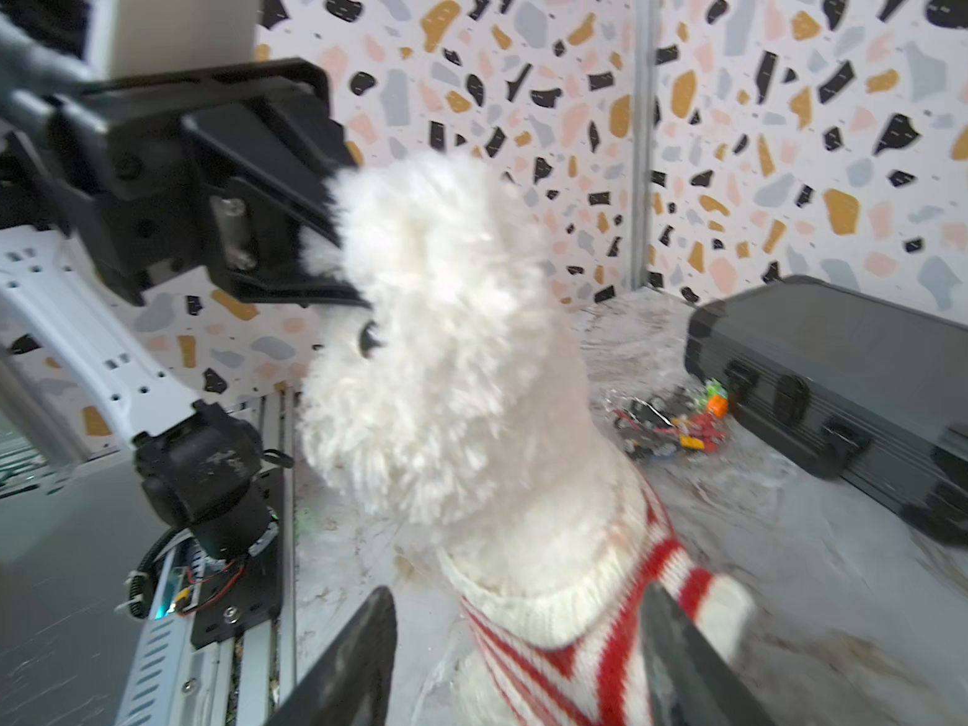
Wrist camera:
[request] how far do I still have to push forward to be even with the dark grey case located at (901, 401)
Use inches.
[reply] About 9.8 inches, forward only.
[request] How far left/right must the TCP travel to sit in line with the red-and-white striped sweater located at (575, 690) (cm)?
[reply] That's 2.1 centimeters right.
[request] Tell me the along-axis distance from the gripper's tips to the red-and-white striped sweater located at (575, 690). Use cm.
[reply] It's 2.0 centimeters.
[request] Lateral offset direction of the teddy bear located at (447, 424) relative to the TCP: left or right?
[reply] From what I can see, left.
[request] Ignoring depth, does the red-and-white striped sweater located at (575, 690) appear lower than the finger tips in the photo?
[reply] Yes.
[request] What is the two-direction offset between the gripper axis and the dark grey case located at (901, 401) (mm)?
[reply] Move 338 millimeters right and 102 millimeters down.
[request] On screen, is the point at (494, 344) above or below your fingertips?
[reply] The point at (494, 344) appears above the fingertips in the image.
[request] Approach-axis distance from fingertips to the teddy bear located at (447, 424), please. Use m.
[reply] Approximately 0.039 meters.
